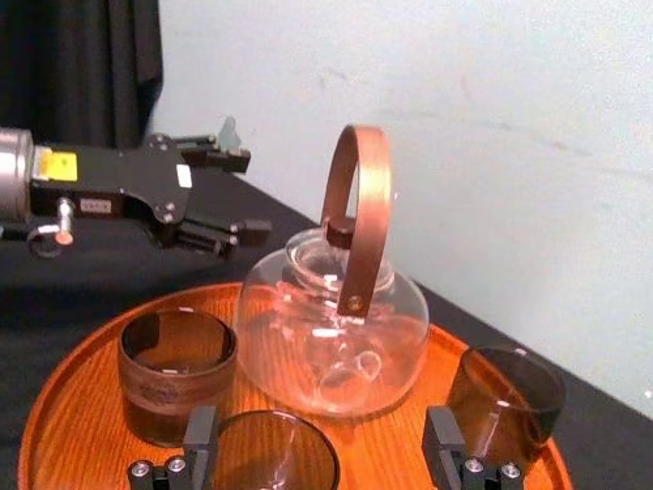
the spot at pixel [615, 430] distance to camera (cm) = 39.6
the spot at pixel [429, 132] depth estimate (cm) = 54.7
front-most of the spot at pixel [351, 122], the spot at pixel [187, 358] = spot at pixel [187, 358]
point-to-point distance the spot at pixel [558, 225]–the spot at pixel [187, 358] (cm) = 33.3
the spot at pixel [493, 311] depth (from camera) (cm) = 51.9
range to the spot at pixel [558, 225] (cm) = 46.0
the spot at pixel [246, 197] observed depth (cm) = 74.1
